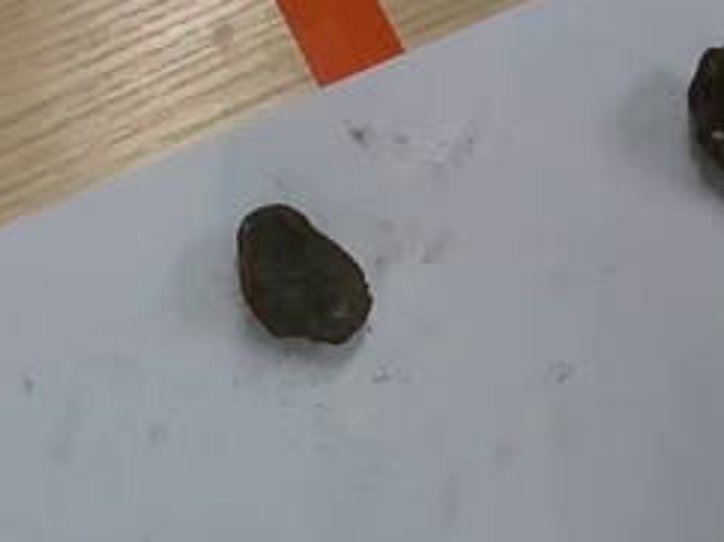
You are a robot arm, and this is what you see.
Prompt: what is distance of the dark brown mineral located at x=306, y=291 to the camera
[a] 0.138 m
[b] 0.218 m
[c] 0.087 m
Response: [b] 0.218 m

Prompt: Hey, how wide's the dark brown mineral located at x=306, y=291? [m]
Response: 0.020 m

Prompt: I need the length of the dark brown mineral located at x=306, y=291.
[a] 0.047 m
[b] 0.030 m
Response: [b] 0.030 m

